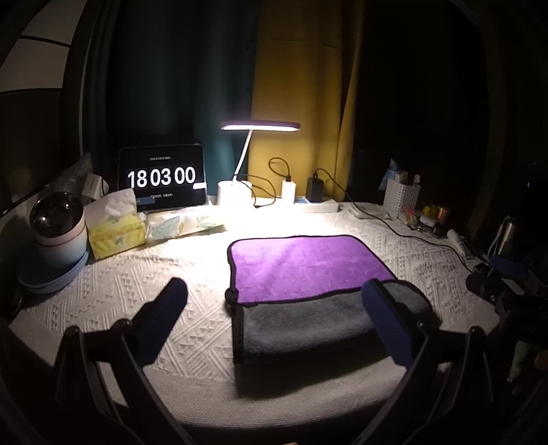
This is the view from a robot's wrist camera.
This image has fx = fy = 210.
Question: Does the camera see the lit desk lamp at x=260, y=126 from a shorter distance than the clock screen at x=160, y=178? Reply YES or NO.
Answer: YES

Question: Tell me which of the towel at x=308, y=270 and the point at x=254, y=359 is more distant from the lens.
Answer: towel at x=308, y=270

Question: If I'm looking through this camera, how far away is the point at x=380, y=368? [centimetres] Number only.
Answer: 18

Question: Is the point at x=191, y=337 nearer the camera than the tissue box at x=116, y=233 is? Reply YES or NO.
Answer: YES

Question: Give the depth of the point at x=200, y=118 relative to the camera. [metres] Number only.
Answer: 0.51

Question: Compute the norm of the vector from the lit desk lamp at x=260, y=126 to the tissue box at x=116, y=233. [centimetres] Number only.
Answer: 34

